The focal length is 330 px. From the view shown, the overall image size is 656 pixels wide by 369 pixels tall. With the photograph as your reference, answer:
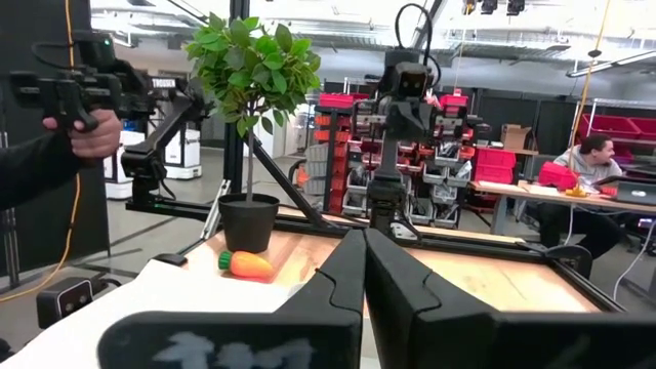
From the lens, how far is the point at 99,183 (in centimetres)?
245.2

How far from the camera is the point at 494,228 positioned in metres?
2.439

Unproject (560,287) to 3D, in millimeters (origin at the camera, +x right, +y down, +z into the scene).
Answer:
(425, 189, 602)

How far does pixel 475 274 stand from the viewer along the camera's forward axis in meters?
0.638

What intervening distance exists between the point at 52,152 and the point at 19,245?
2240 millimetres

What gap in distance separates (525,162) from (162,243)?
3554mm

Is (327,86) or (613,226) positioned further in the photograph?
(327,86)

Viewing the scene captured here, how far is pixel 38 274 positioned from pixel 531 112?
4684 millimetres

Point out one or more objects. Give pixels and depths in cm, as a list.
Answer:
- carrot (246, 263): 54.9 cm

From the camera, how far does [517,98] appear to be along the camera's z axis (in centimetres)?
368.6

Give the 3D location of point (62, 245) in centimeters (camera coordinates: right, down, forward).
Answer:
(-187.7, 42.4, 228.2)

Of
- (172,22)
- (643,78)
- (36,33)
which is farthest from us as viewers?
(172,22)

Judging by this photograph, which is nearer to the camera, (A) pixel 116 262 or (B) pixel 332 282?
(B) pixel 332 282

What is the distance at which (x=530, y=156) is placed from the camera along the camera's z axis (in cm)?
331.2

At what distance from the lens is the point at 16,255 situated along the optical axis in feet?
6.781

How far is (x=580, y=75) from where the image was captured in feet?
12.497

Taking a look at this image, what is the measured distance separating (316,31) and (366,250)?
4.764m

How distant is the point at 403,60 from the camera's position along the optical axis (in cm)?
55.8
